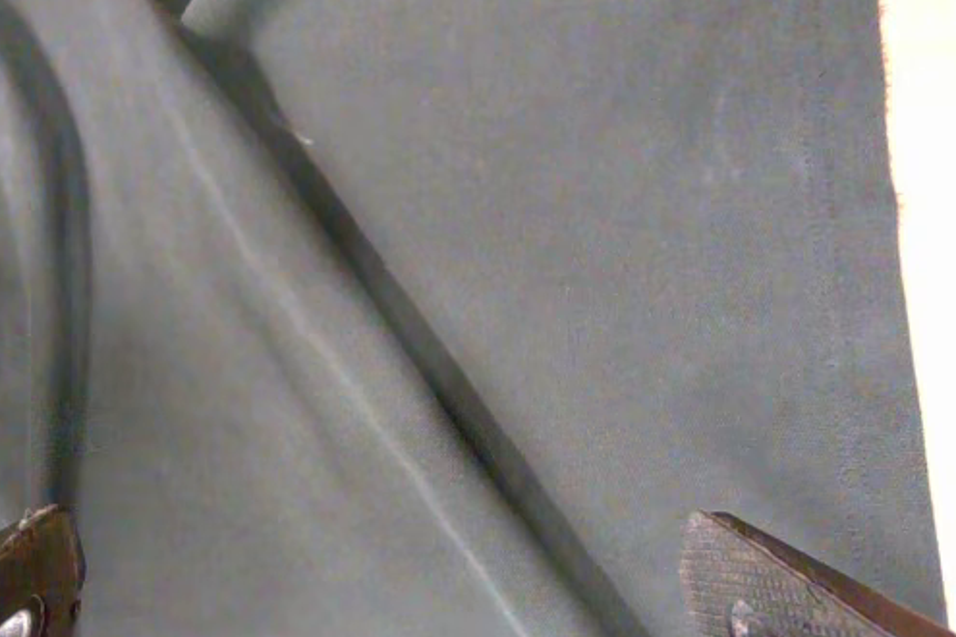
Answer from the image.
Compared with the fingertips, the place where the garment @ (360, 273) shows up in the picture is higher.
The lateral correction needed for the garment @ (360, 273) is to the left.
